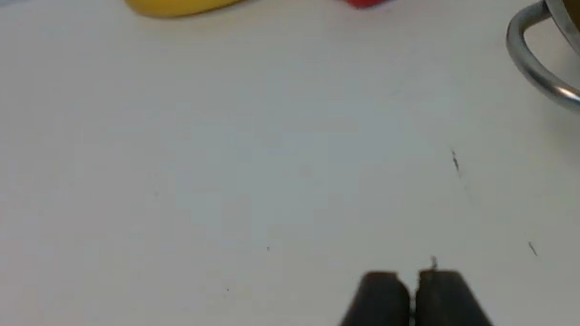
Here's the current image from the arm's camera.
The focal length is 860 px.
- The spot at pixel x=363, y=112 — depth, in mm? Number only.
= 496
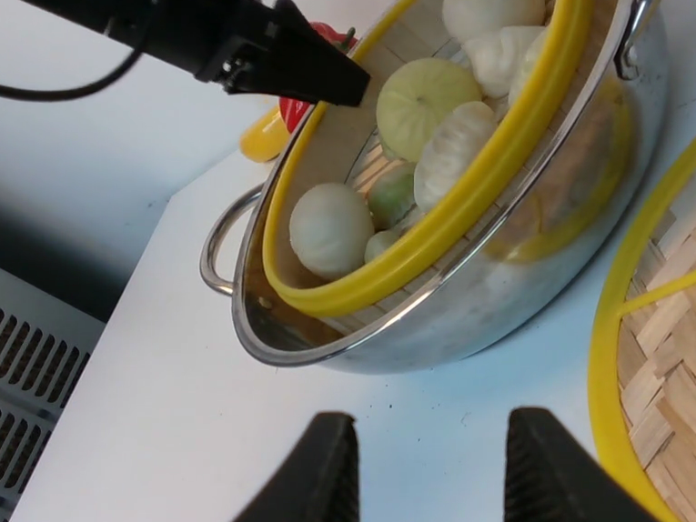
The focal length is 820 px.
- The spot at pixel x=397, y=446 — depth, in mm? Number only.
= 394
